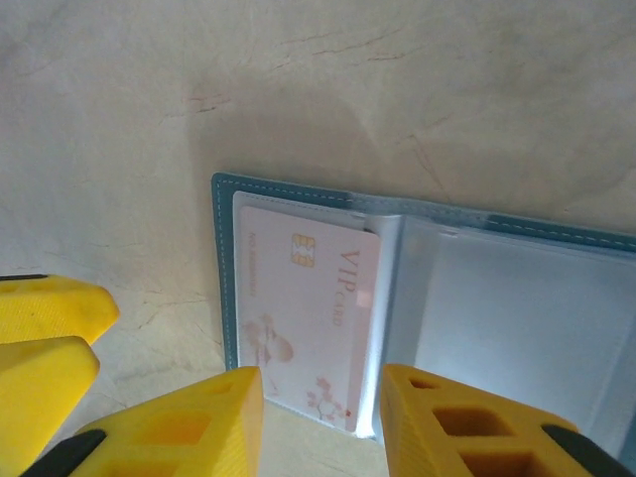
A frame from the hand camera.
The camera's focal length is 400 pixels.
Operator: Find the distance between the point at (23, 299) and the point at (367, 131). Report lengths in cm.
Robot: ~14.6 cm
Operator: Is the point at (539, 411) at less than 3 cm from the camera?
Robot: No
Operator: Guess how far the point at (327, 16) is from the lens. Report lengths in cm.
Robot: ~12.3 cm
